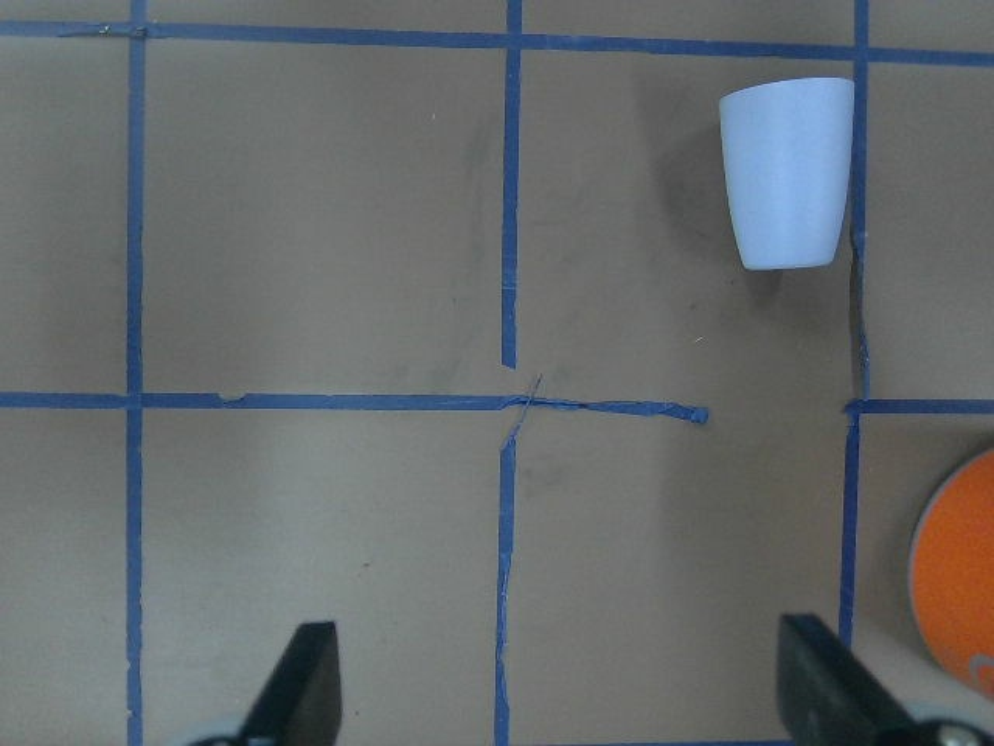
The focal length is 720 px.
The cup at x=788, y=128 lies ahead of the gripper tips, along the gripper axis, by 11.0 inches.
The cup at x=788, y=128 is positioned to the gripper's right.
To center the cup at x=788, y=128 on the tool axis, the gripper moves 6.0 inches to the right and 6.8 inches up.
